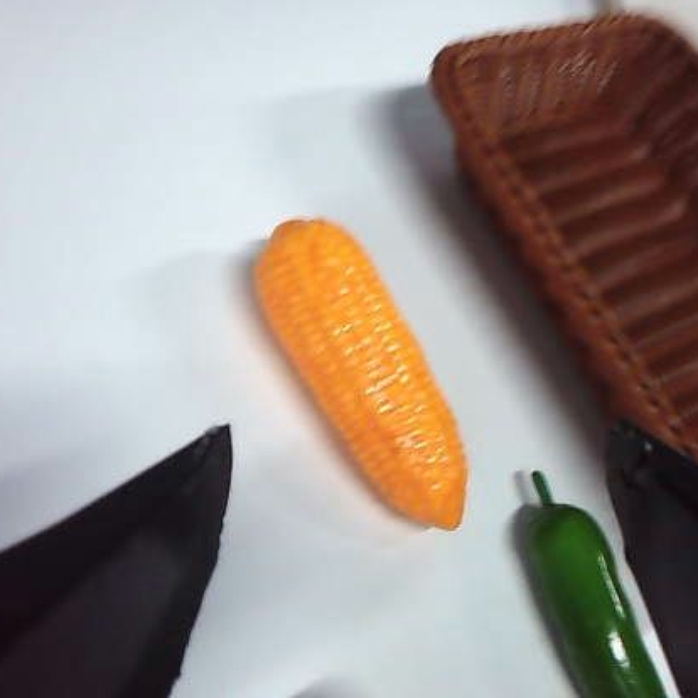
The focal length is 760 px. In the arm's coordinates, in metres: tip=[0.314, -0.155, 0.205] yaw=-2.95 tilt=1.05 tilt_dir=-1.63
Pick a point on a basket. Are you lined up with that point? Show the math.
Basket: at (663, 277)
Going straight down, the gripper lands at: (204, 682)
Error right in the picture ≈ 0.217 m
Error up in the picture ≈ 0.219 m
Picture right, in the arm's axes = (cos(yaw), sin(yaw)) = (cos(-2.95), sin(-2.95)) = (-0.982, -0.190)
Picture up, in the arm's axes = (-sin(yaw), cos(yaw)) = (0.190, -0.982)
Move = error right * picture right + error up * picture up = 0.217 * (-0.982, -0.190) + 0.219 * (0.190, -0.982) = (-0.171, -0.256) m
Target = tip + move = (0.314, -0.155) + (-0.171, -0.256) = (0.143, -0.411) m
Length of the move = sqrt((-0.171)^2 + (-0.256)^2) = 0.308 m
Lined up (within 0.02 m)? 0.308 >= 0.02, so no
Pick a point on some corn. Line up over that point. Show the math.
Corn: at (359, 361)
Going straight down, the gripper lands at: (204, 682)
Error right in the picture ≈ 0.030 m
Error up in the picture ≈ 0.101 m
Picture right, in the arm's axes = (cos(yaw), sin(yaw)) = (cos(-2.95), sin(-2.95)) = (-0.982, -0.190)
Picture up, in the arm's axes = (-sin(yaw), cos(yaw)) = (0.190, -0.982)
Move = error right * picture right + error up * picture up = 0.030 * (-0.982, -0.190) + 0.101 * (0.190, -0.982) = (-0.010, -0.105) m
Target = tip + move = (0.314, -0.155) + (-0.010, -0.105) = (0.304, -0.260) m
Length of the move = sqrt((-0.010)^2 + (-0.105)^2) = 0.105 m
Lined up before the move (within 0.02 m)? 0.105 >= 0.02, so no
